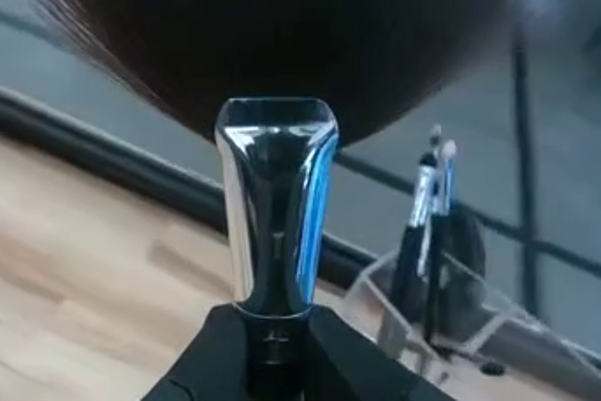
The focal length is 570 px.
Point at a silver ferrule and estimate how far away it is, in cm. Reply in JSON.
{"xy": [276, 131], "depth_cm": 8.6}
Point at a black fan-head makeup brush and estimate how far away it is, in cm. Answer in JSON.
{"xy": [276, 20], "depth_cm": 9.0}
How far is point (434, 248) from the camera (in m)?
0.292
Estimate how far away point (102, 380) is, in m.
0.290
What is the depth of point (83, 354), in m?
0.297
